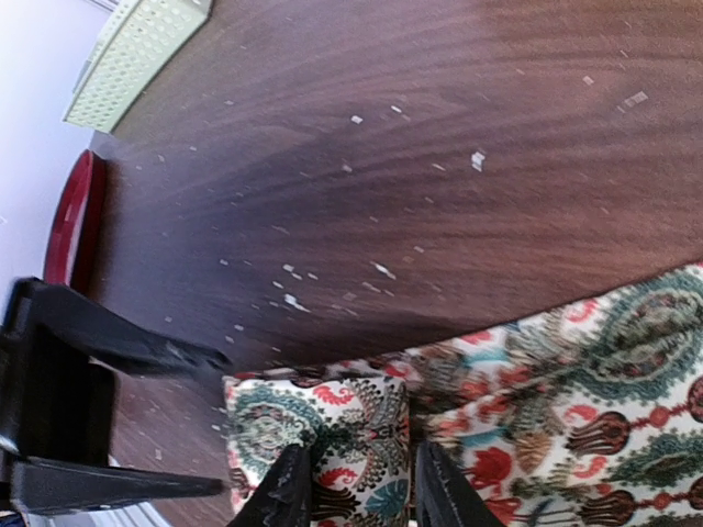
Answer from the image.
camera to the spot at (607, 435) distance pls
1: 4.8 centimetres
2: 8.2 centimetres

2

camera to the spot at (305, 85) distance pls
1: 20.0 centimetres
2: 4.5 centimetres
3: 9.5 centimetres

1

camera to the spot at (392, 365) distance pls
1: 7.1 centimetres
2: 3.8 centimetres
3: 13.3 centimetres

3

camera to the spot at (243, 356) distance pls
1: 48.1 centimetres
2: 29.7 centimetres
3: 18.3 centimetres
4: 11.3 centimetres

3

camera to the spot at (325, 363) distance pls
1: 7.0 centimetres
2: 15.2 centimetres

2

camera to the spot at (427, 32) distance pls
1: 9.9 centimetres
2: 15.7 centimetres

2

The spot at (136, 430) — depth?
1: 24.4 centimetres
2: 5.2 centimetres
3: 11.3 centimetres
4: 52.5 centimetres

1

How far is the spot at (243, 356) away from the spot at (305, 85)?
1: 32.8 centimetres
2: 15.5 centimetres
3: 69.3 centimetres
4: 146.5 centimetres

2

